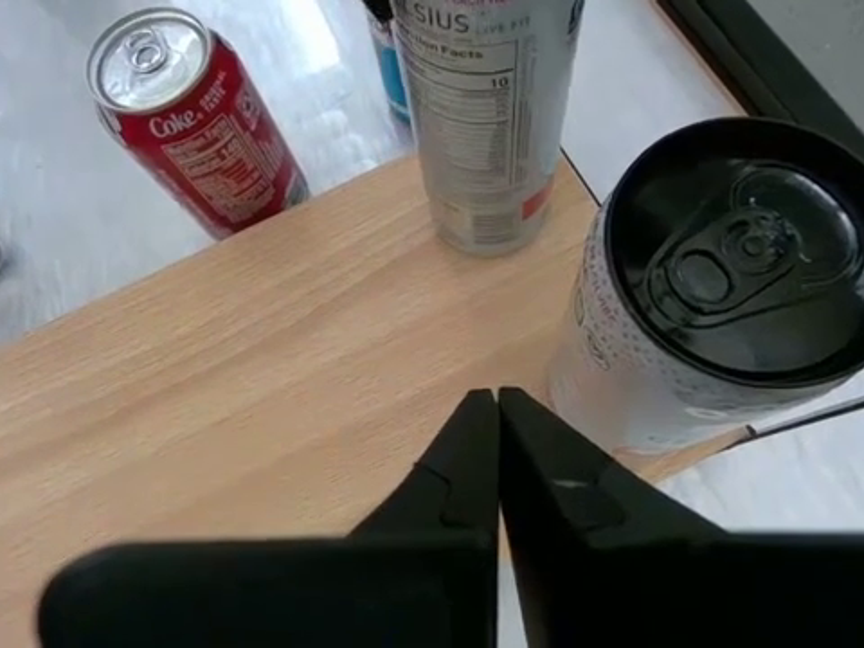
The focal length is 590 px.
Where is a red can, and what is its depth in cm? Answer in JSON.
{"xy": [184, 114], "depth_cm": 23.6}
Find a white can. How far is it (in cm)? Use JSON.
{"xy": [749, 279], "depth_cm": 11.1}
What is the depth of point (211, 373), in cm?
27.4
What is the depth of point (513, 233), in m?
0.258
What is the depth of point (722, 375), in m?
0.108
